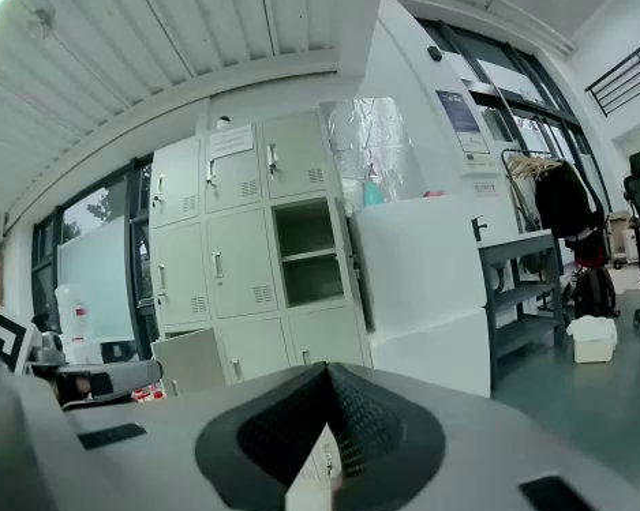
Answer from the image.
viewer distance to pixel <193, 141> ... 89.7 centimeters.
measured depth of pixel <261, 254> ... 82.0 centimeters.
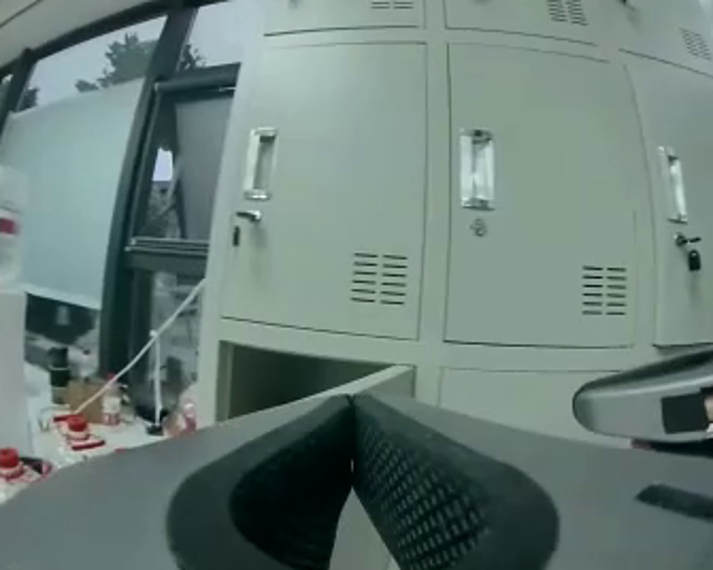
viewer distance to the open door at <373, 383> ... 32.1 centimeters.
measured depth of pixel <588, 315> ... 36.6 centimeters.
